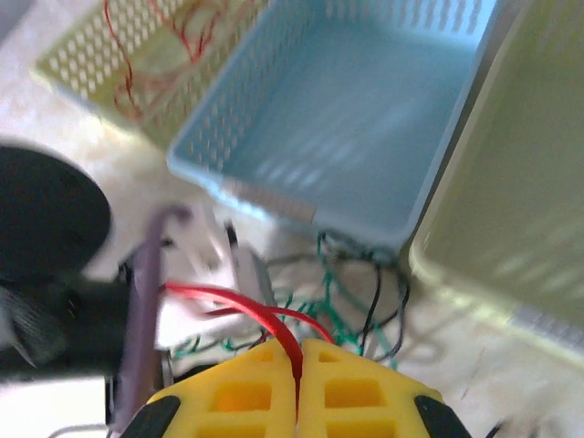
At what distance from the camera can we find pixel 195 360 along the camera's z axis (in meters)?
0.31

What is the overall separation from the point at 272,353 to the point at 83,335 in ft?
0.47

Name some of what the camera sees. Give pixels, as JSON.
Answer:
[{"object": "red cable", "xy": [273, 321]}]

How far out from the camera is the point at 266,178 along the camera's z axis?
0.37m

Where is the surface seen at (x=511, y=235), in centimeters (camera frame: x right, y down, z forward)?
(18.0, 1.1, 29.2)

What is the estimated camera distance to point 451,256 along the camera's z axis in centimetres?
29.5

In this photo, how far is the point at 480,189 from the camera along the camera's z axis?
31.5 cm

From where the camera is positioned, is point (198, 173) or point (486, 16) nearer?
point (198, 173)

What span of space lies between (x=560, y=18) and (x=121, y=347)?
42.9cm

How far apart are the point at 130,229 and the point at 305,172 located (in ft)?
0.64

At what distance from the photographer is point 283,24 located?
1.255 feet

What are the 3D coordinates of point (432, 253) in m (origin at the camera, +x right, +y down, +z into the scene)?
(0.117, 0.025, 0.300)

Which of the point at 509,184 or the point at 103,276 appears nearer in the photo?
the point at 509,184

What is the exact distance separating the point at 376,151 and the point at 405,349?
18.5 centimetres

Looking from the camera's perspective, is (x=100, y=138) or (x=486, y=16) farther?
(x=100, y=138)

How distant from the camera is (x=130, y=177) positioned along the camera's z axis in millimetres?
415

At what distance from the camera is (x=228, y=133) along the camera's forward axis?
14.18 inches

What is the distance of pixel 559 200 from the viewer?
0.29 meters
